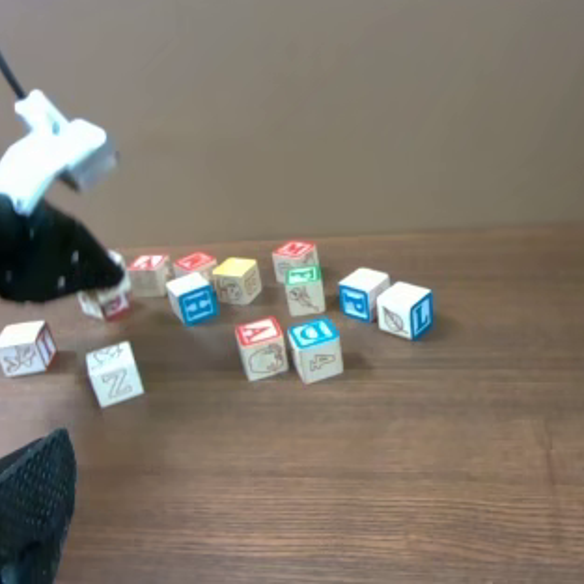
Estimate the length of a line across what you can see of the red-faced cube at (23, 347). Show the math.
Real span ≈ 4.0 cm
Edge pixels: (19, 323), (29, 374)
Apparent span = √((29 - 19)² + (374 - 323)²) = 52 px
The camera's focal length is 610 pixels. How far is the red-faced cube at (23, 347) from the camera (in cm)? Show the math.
Distance = focal length × real span / apparent span = 610 × 4.0 / 52 = 46.9 cm
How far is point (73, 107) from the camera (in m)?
0.612
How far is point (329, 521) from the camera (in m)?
0.315
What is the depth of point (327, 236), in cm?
65.1
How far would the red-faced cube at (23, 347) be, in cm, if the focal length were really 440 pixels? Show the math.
Distance = focal length × real span / apparent span = 440 × 4.0 / 52 = 33.8 cm
